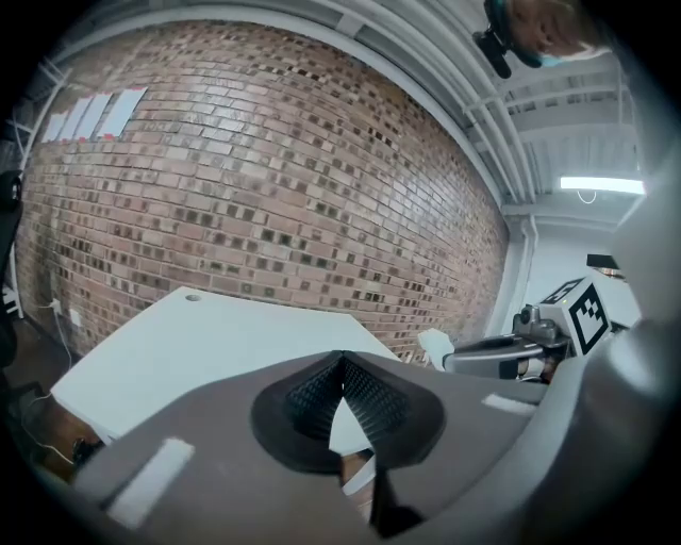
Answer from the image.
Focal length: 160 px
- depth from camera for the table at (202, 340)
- The camera is 11.8 in from the table at (202, 340).
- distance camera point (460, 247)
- I'd say 48.1 in.
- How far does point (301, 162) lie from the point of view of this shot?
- I'd say 24.1 in.
